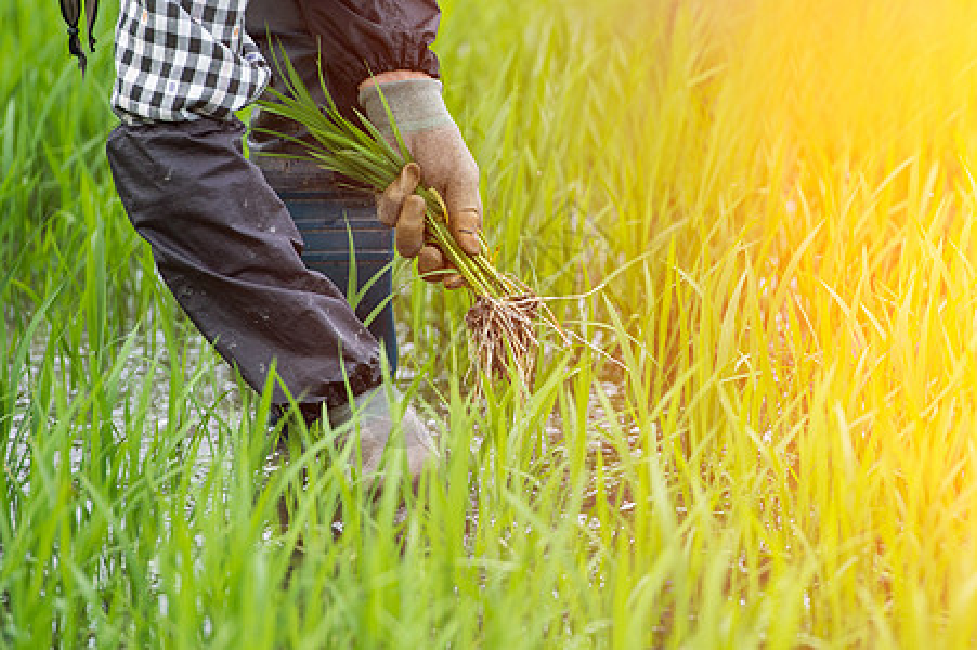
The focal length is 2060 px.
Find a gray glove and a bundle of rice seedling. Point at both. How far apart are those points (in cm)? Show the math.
Gray glove: at (427, 170), depth ≈ 171.1 cm
Bundle of rice seedling: at (380, 170), depth ≈ 170.6 cm
Offset across the image ≈ 3.9 cm
Depth offset = 171.1 - 170.6 = 0.5 cm
Straight-line distance = sqrt(offset across the image^2 + depth offset^2) = sqrt(3.9^2 + 0.5^2) = 3.9 cm
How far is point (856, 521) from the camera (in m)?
1.457
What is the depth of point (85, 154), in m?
2.239
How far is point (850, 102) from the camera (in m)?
2.263
